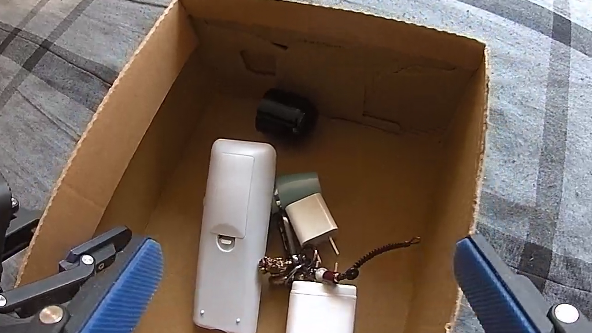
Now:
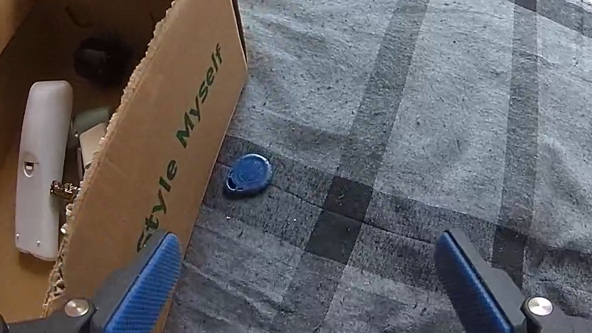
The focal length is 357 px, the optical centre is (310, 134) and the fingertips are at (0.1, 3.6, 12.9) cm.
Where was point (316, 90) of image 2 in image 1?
[504, 163]
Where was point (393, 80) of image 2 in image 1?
[557, 154]
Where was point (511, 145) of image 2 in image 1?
out of view
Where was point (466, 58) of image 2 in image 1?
out of view
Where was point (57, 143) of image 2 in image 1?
[263, 215]
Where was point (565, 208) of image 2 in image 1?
out of view
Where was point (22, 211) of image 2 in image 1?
[212, 287]
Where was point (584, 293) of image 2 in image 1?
out of view
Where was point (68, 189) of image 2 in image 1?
[278, 264]
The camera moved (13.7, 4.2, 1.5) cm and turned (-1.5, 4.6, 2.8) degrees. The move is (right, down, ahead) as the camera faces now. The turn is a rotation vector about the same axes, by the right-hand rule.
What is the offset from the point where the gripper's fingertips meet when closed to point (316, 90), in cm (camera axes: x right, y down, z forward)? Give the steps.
Same point in image 1: (504, 163)
Lens distortion: too large to triangulate
Depth: about 26.5 cm
Right of the camera = (x - centre x) * depth / focal length = (316 - 310) * 26.5 / 357 = 0.4 cm
Down from the camera = (y - centre y) * depth / focal length = (90 - 134) * 26.5 / 357 = -3.3 cm
Offset = (right, down, depth) - fingertips = (0.4, -3.3, 26.5) - (0.1, 3.6, 12.9) = (0.3, -6.9, 13.6) cm
Between the fingers? no
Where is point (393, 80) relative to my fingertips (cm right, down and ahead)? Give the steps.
Same point in image 1: (557, 154)
Lens distortion: too large to triangulate
Depth: about 26.8 cm
Right of the camera: about 6.3 cm
Down from the camera: about -4.2 cm
Offset = (right, down, depth) - fingertips = (6.3, -4.2, 26.8) - (0.1, 3.6, 12.9) = (6.2, -7.8, 13.9) cm
Between the fingers? no
